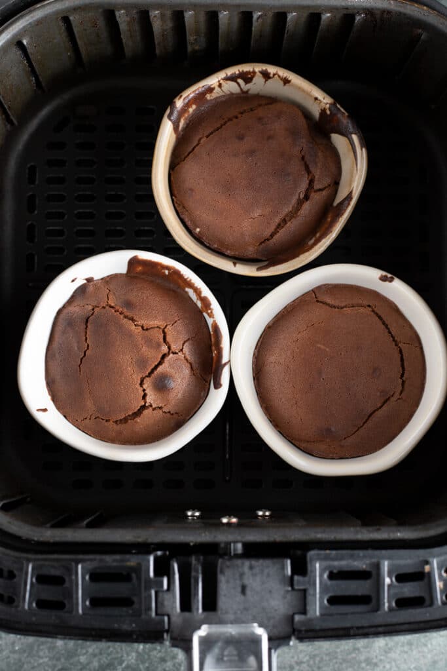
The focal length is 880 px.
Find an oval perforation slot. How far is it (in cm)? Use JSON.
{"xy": [350, 575], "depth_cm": 35.2}
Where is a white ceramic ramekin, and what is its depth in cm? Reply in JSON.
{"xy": [281, 91], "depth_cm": 39.9}
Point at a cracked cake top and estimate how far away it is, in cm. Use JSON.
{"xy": [129, 358], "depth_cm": 38.5}
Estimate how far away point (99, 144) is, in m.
0.43
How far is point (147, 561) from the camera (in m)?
0.34
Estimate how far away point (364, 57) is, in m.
0.41
